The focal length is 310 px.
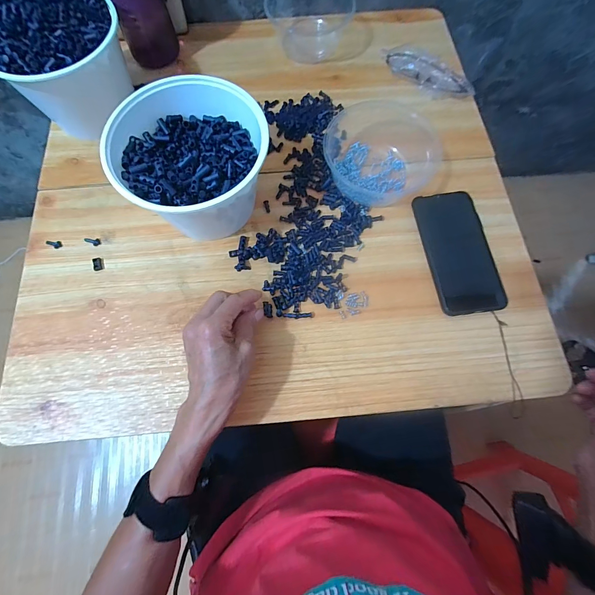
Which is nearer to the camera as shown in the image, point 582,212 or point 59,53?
point 59,53

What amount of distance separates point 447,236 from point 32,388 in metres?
0.532

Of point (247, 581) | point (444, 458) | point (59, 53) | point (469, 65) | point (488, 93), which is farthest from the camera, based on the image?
point (488, 93)

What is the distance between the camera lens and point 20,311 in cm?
36.4

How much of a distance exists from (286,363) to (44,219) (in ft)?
1.231

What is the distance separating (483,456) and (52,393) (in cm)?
96.0

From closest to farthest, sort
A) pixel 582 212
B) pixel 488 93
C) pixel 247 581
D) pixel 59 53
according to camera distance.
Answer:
pixel 247 581 < pixel 59 53 < pixel 488 93 < pixel 582 212

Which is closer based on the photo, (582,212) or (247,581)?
(247,581)

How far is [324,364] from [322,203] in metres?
0.213

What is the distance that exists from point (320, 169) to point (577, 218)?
1.115 meters

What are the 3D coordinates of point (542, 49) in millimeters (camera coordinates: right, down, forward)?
(513, -522, 649)

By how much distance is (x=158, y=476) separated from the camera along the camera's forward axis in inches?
10.69

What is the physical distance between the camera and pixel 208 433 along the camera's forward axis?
0.894 ft

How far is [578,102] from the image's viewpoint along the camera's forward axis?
0.814m

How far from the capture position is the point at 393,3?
518mm

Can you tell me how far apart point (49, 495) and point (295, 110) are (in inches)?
40.88

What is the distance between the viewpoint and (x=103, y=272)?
1.247 feet

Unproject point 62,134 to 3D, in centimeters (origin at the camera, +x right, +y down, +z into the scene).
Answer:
(-35.0, -24.2, 43.4)

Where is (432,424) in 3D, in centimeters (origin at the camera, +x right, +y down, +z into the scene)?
(19.8, 18.6, 47.1)

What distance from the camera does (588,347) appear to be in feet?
2.971

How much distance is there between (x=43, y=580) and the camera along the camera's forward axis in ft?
2.346

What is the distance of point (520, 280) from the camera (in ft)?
1.316
